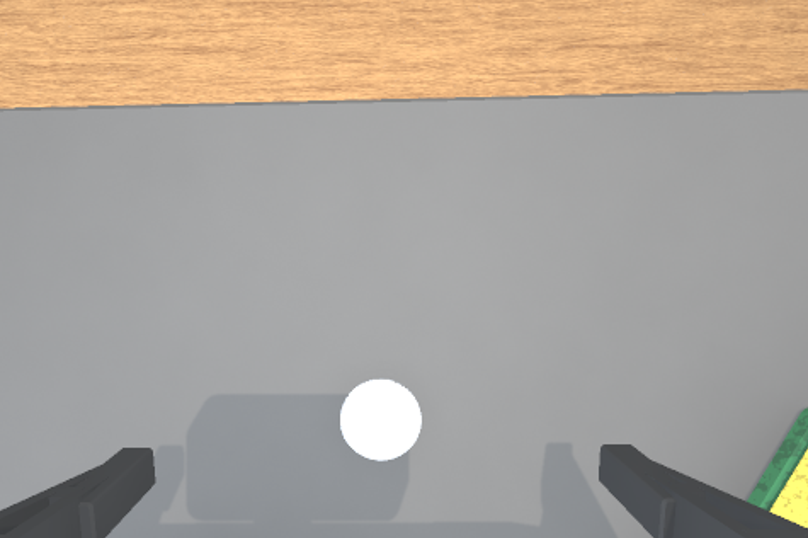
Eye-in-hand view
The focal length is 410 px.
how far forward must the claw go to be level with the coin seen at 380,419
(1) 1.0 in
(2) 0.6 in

(1)

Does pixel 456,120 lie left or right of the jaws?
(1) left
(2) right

(2)

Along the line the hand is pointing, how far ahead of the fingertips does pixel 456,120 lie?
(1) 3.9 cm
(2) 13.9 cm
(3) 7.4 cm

(1)

